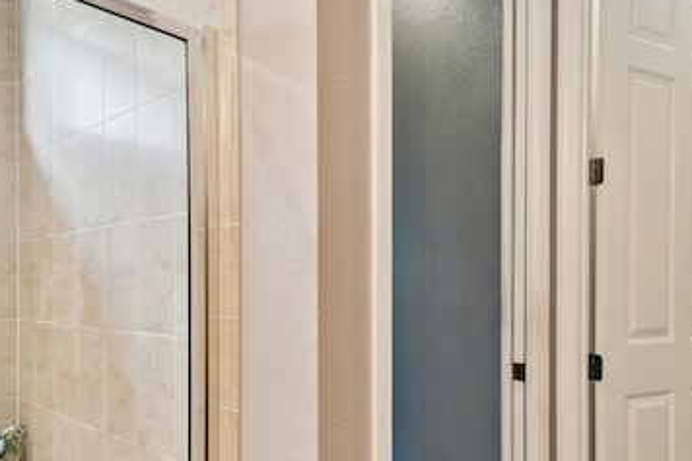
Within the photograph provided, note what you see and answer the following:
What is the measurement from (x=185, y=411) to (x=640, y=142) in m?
1.61

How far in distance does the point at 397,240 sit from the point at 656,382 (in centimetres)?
108

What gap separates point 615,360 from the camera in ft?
5.49

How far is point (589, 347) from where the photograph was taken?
1.70m

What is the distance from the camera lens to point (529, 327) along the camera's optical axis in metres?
1.67

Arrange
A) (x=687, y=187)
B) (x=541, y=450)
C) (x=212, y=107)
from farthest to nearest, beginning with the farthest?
(x=687, y=187), (x=541, y=450), (x=212, y=107)

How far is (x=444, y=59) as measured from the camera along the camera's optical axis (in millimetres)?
2149

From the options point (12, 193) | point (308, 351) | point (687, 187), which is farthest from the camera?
point (12, 193)

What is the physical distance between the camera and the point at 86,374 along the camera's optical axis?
69.2 inches

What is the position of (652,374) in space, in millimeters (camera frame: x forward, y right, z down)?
(1736, 1027, 480)

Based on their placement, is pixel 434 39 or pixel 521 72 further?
pixel 434 39

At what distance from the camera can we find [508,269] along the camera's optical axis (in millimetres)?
1743

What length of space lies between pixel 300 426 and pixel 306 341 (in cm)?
17

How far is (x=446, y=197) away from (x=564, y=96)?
55 centimetres

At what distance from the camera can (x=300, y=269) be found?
110 cm

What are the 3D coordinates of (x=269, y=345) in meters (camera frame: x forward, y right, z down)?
(1.13, -0.15, 0.24)

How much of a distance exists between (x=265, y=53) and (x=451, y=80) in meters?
1.06

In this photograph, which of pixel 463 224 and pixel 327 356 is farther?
pixel 463 224

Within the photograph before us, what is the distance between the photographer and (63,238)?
1958 mm

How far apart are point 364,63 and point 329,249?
1.30ft

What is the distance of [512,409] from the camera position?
5.50 feet

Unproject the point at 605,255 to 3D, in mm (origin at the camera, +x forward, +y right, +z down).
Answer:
(1713, 831, 82)

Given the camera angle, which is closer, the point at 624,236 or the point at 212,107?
the point at 212,107
